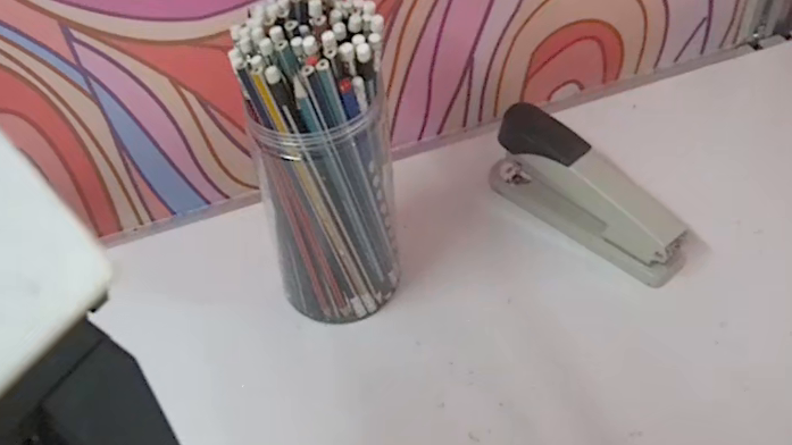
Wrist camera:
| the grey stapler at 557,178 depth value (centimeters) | 53 |
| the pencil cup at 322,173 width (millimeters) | 76 |
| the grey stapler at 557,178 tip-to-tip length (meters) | 0.14 |
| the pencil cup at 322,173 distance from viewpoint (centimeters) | 44 |
